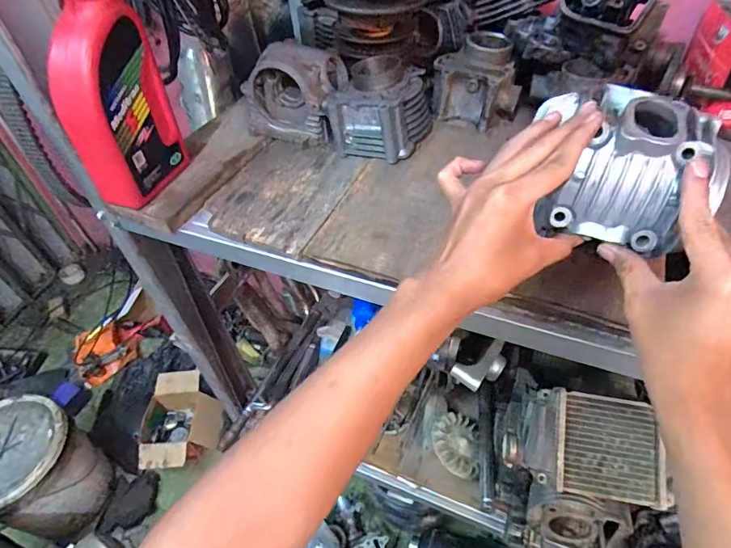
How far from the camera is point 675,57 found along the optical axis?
0.571 m

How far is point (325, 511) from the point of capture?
0.992ft

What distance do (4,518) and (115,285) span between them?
0.796 m

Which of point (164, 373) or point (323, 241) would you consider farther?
point (164, 373)

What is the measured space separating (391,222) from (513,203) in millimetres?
202

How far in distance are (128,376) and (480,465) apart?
1291 mm

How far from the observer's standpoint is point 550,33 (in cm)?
61.0

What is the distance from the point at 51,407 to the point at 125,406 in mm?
356

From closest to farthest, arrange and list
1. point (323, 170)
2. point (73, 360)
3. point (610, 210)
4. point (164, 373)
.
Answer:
point (610, 210), point (323, 170), point (164, 373), point (73, 360)

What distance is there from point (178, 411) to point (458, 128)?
126.7cm

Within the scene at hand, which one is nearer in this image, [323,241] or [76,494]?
[323,241]

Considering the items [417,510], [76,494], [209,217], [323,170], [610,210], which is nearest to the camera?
[610,210]

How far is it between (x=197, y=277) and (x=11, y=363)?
1.388 m

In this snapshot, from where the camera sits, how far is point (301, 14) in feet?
2.519

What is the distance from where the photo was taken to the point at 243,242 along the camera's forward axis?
0.504 meters

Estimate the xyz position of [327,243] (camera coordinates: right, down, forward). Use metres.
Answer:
(-0.040, -0.032, 0.487)

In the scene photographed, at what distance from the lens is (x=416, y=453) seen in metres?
0.903

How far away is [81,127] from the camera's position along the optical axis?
0.459 meters

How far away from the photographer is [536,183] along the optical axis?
1.035ft

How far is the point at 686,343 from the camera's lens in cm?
28.7

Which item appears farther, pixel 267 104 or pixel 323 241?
pixel 267 104

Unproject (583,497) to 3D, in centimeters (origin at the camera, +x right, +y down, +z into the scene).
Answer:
(30.3, 31.1, 63.8)

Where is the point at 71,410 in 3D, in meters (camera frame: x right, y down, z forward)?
(-0.985, 0.456, 1.538)
